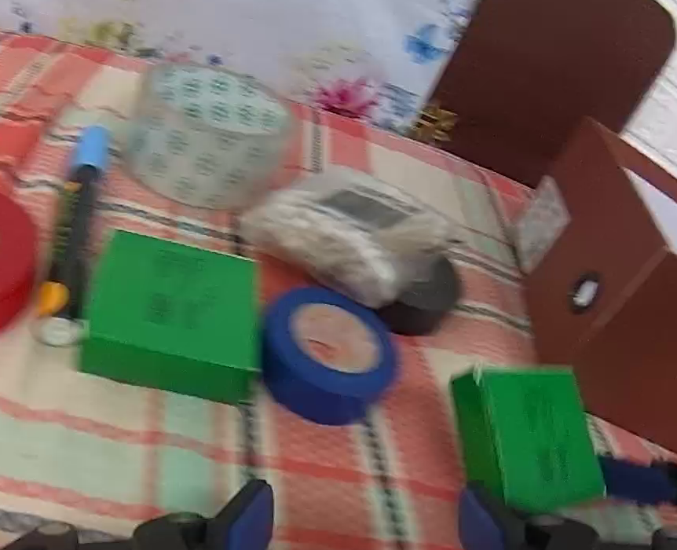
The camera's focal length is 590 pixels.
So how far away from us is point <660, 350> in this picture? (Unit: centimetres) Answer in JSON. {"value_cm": 26}
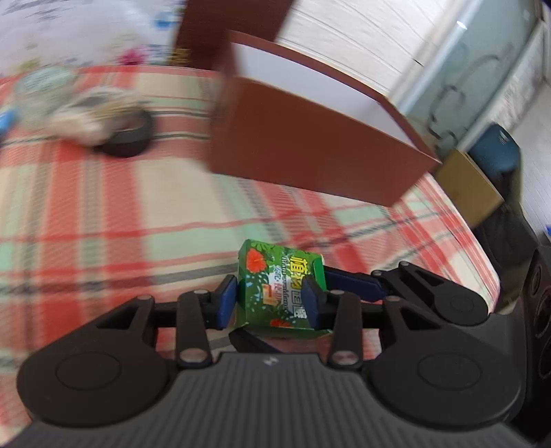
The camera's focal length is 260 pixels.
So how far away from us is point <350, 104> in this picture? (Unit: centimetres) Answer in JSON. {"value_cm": 38}
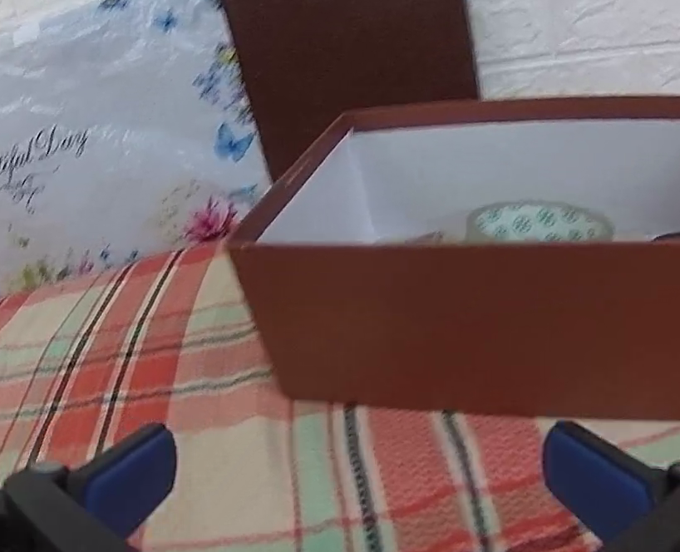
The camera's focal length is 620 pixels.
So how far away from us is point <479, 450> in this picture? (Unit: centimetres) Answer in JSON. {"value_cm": 28}
